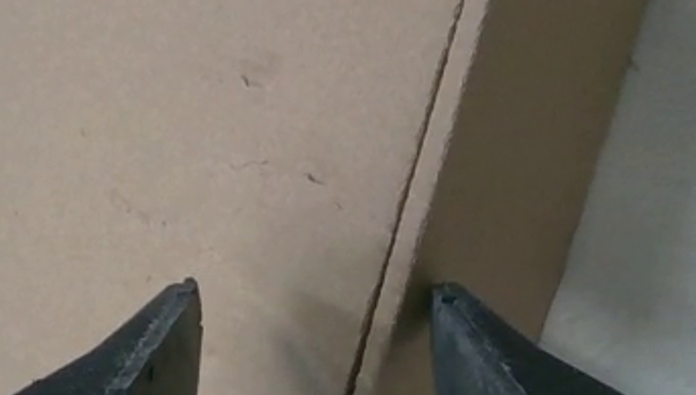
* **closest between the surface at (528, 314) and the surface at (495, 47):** surface at (495, 47)
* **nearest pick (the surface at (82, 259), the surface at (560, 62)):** surface at (560, 62)
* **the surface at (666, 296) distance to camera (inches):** 7.2
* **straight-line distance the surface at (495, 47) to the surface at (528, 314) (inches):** 2.7
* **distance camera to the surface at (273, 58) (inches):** 6.4
